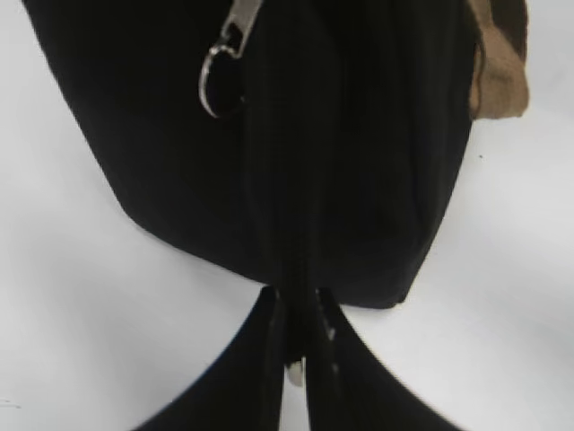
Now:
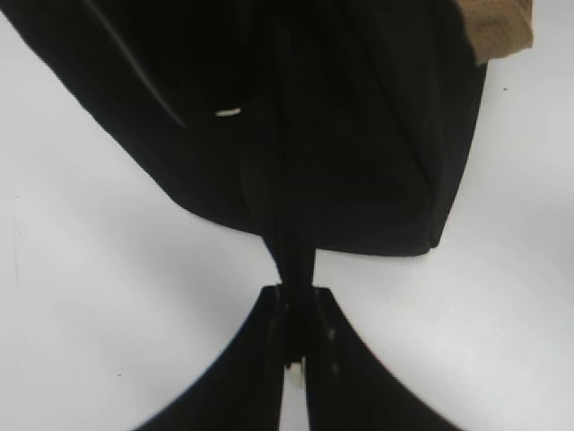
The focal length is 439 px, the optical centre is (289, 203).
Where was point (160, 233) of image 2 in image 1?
[82, 239]
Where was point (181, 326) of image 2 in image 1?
[85, 351]
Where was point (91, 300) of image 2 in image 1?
out of view
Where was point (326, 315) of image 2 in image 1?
on the gripper
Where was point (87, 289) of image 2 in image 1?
out of view
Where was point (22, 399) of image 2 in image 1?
out of view
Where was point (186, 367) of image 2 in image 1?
[82, 401]
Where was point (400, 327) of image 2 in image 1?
hidden
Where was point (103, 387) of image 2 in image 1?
out of view
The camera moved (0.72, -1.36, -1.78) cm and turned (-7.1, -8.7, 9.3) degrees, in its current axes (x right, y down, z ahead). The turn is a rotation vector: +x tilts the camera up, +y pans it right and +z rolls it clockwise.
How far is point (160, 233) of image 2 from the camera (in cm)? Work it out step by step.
In image 1: (82, 239)
Lens distortion: small
Without the rotation = (82, 239) rotated by (7.1, 8.7, -9.3) degrees = (163, 210)
Disparity in y = 210 - 233 = -23 px
Pixels from centre = 210 - 203 = 7 px
Depth = (focal length · move down - pixels from centre · move ahead) / disparity = (439 · (-1.36) - 7 · (-1.78)) / (-23) = (-597.04 - (-12.46)) / (-23) = -584.58 / (-23) = 25.4 cm
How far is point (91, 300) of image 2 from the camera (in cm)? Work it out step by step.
In image 1: out of view, so can't triangulate
Estimated depth ≈ 25.0 cm
